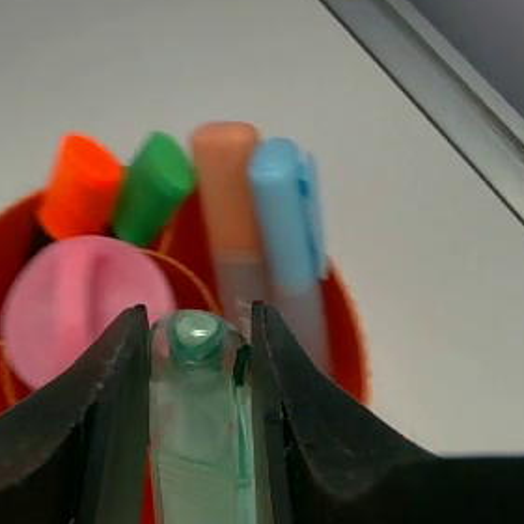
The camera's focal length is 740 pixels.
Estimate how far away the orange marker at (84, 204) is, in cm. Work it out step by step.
Actual size ~ 2.4 cm
Opposite edges: (45, 191), (111, 213)
Size in pixels = sqrt((111 - 45)**2 + (213 - 191)**2) = 70 px
Depth = focal length * actual size / size in pixels = 740 * 2.4 / 70 = 25.4 cm
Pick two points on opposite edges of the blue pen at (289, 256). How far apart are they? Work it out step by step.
Actual size ~ 1.7 cm
Opposite edges: (267, 259), (322, 254)
Size in pixels = sqrt((322 - 267)**2 + (259 - 254)**2) = 55 px
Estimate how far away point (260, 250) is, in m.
0.230
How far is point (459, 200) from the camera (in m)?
0.354
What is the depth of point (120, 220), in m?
0.246
